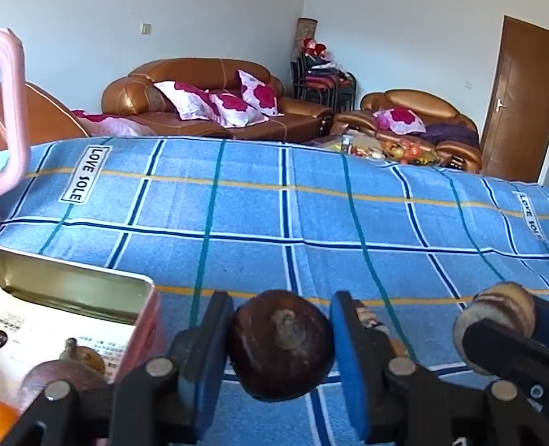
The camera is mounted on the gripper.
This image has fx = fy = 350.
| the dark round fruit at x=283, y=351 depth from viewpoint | 9.9 centimeters |
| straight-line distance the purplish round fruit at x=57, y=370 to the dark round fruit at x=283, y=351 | 10.8 centimeters |
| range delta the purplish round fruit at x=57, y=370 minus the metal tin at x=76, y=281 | -8.0 centimeters |
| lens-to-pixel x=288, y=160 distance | 42.0 centimeters |
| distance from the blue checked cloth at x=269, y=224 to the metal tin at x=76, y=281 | 19.9 centimeters |
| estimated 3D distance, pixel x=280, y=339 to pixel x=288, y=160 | 33.8 centimeters |
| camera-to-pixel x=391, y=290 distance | 29.2 centimeters |
